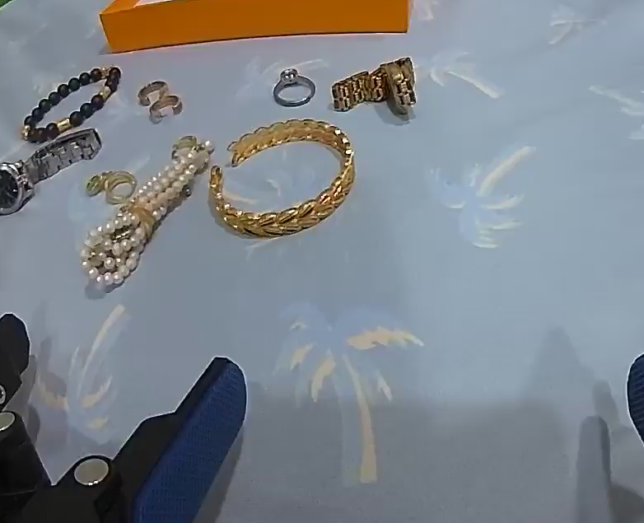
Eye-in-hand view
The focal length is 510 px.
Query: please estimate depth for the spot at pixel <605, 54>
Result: ~22.7 centimetres.
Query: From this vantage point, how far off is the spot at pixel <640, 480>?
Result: ~10.4 centimetres.
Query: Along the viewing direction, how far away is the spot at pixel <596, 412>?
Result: ~11.9 centimetres.
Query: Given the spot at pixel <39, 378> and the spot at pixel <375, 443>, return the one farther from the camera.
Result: The spot at pixel <39, 378>.
